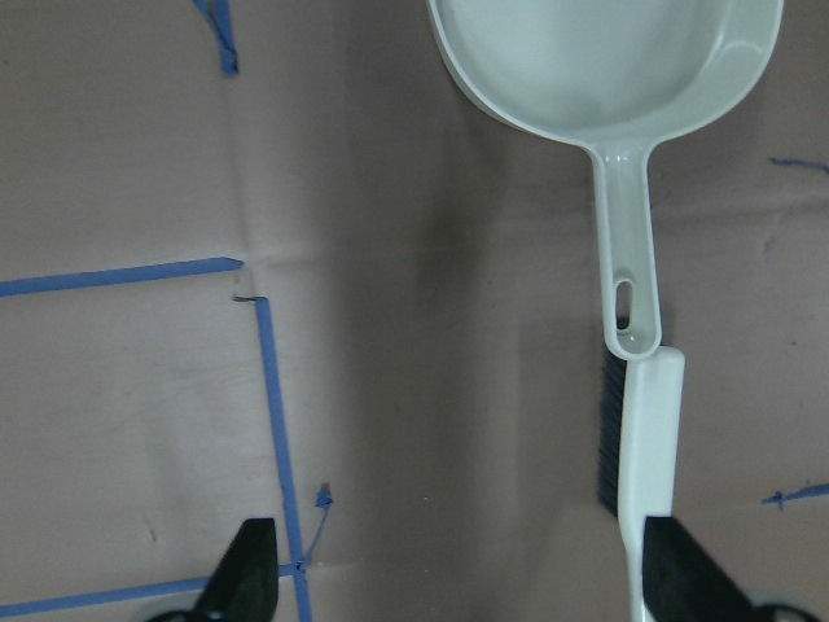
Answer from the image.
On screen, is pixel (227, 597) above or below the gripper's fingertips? Pixel (227, 597) appears below the gripper's fingertips in the image.
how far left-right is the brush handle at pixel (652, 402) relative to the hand That's 133 mm right.
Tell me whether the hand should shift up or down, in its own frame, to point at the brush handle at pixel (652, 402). Shift down.
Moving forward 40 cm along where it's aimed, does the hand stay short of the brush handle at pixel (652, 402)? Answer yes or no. no
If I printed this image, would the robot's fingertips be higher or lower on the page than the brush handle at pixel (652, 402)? The robot's fingertips are lower in the image.
